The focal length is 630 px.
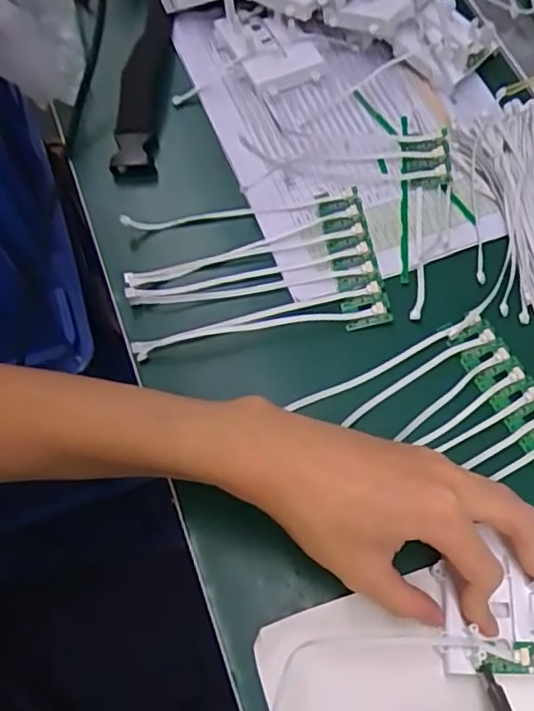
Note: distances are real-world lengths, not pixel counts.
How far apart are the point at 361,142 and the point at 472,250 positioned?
4.77 inches

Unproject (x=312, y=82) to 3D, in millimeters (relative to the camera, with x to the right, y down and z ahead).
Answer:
(42, -201, 525)

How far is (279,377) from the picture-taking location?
406 mm

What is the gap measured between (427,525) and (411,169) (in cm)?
28.6

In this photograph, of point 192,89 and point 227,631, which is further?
point 192,89

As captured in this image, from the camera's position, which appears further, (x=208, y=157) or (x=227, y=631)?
(x=208, y=157)

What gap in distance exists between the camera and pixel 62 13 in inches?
22.30

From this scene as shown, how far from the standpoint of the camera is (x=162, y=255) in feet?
1.50

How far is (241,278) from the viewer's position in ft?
1.45

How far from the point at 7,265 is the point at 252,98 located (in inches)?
8.57

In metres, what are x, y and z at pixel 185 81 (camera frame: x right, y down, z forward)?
(-0.053, -0.199, 0.534)

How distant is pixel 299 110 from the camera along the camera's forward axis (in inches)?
20.25

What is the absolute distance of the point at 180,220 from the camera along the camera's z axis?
473 mm

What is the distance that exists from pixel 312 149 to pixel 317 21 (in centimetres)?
10.9

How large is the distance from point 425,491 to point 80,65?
1.380 feet

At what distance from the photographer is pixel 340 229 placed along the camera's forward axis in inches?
17.59

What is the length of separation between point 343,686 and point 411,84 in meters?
0.43

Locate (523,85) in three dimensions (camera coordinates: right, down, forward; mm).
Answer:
(203, -202, 503)

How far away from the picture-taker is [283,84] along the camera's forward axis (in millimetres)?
521

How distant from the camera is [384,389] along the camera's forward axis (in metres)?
0.39
